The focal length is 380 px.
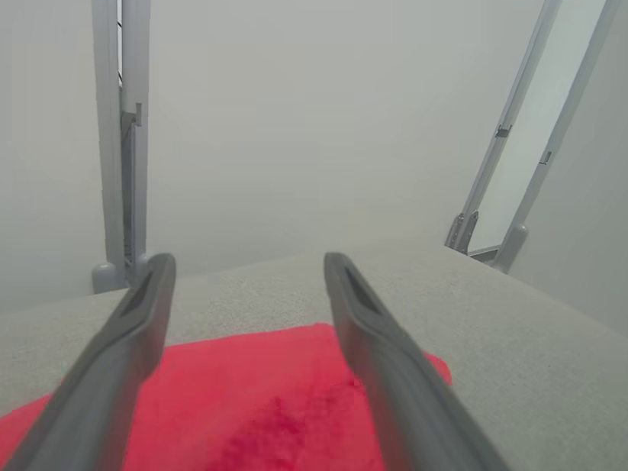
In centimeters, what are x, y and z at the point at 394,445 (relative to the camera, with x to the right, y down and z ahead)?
(1.3, 3.6, 6.8)

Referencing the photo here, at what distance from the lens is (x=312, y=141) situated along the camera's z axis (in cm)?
73.0

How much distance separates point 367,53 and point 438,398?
745mm

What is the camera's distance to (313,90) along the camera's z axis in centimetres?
67.5

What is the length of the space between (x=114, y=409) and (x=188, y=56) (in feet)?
1.841

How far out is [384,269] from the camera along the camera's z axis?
0.497m

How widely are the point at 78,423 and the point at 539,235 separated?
1.190 m

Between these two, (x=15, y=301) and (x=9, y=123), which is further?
(x=15, y=301)

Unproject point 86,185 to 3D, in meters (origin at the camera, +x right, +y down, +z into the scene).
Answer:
(-0.329, -0.072, 0.502)

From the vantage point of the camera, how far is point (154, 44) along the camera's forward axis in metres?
0.482

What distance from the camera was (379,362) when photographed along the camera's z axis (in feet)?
0.249

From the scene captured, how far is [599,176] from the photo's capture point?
0.942 meters

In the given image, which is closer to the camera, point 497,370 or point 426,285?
point 497,370

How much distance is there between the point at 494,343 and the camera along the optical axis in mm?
398

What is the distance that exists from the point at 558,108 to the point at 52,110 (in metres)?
1.119

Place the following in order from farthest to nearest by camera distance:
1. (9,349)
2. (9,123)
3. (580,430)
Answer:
(9,123), (580,430), (9,349)

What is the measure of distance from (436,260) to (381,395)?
1.667ft

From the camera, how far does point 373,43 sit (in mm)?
708

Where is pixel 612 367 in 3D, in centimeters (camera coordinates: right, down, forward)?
(29.0, 12.9, 41.2)

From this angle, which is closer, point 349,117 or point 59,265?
point 59,265

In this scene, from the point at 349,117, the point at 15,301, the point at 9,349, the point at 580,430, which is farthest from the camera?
the point at 349,117

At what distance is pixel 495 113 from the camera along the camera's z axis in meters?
1.051

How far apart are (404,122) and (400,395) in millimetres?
853
